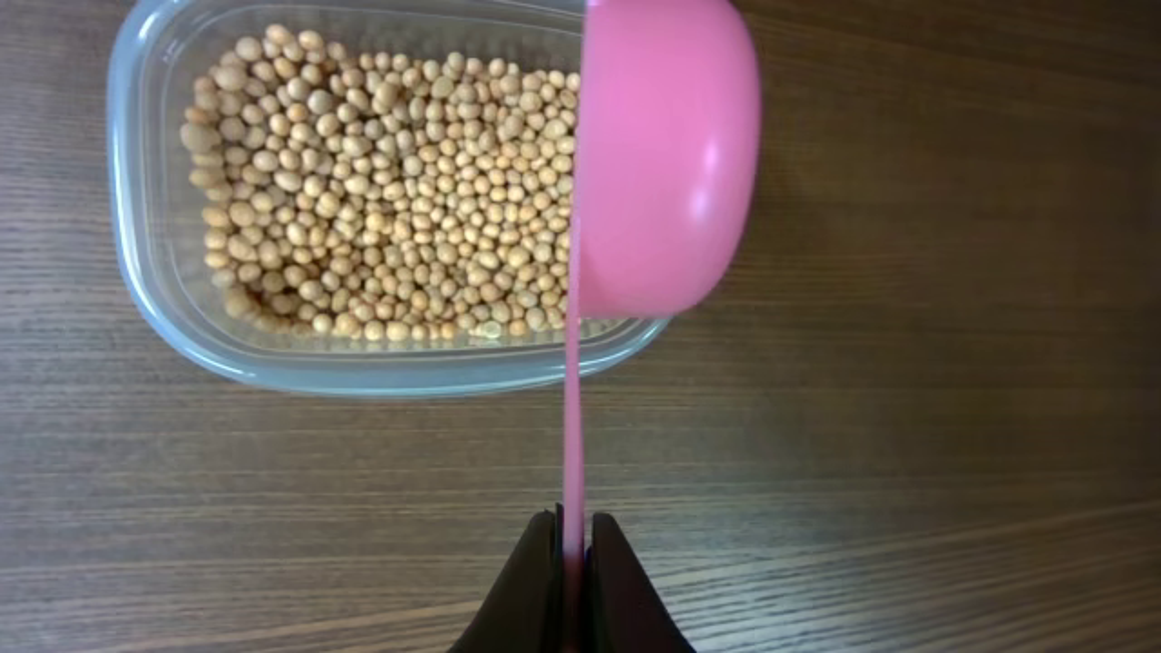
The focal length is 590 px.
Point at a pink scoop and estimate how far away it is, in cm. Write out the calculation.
Position in the image: (672, 98)
Edge pixels: (578, 155), (756, 162)
Size in the image = sqrt((756 - 578)**2 + (162 - 155)**2) = 178 px
Real size ~ 3.3 cm
Depth = focal length * real size / size in the image = 590 * 3.3 / 178 = 10.9 cm
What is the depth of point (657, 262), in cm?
10.8
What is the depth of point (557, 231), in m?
0.211
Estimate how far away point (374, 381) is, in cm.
16.4
